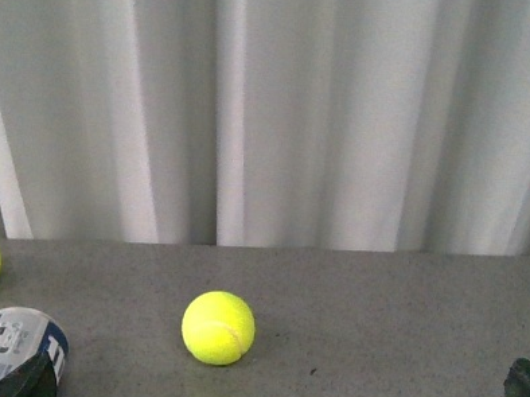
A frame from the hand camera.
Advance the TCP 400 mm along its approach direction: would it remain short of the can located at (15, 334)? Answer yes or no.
no

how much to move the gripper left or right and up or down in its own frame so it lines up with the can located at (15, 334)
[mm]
left: 175 and down: 199

